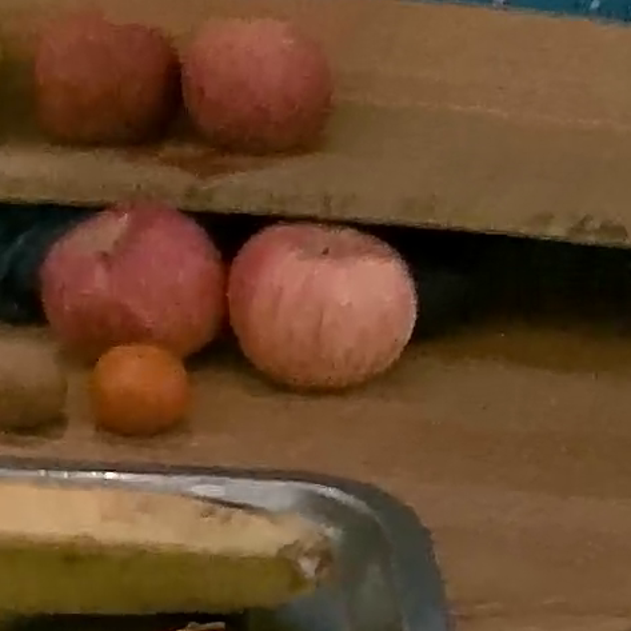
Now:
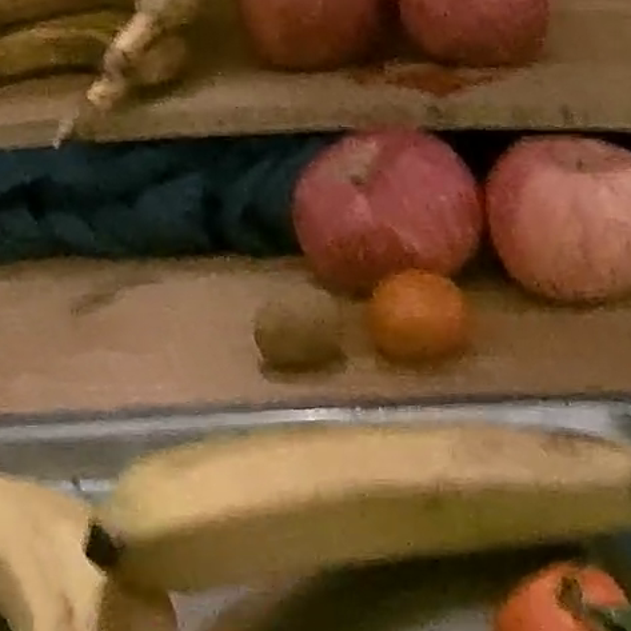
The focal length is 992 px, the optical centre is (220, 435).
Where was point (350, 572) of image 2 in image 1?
[3, 622]
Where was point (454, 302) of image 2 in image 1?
[173, 376]
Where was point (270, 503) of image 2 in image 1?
out of view
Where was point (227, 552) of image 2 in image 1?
out of view
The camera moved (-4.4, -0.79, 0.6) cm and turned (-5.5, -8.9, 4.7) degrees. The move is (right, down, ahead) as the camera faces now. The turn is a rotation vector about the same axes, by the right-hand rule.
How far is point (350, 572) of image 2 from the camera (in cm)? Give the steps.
Same point in image 1: (3, 622)
Lens distortion: too large to triangulate
Estimated depth: about 23.7 cm
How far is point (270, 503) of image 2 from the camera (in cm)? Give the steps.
Same point in image 1: out of view, so can't triangulate
Estimated depth: about 19.8 cm
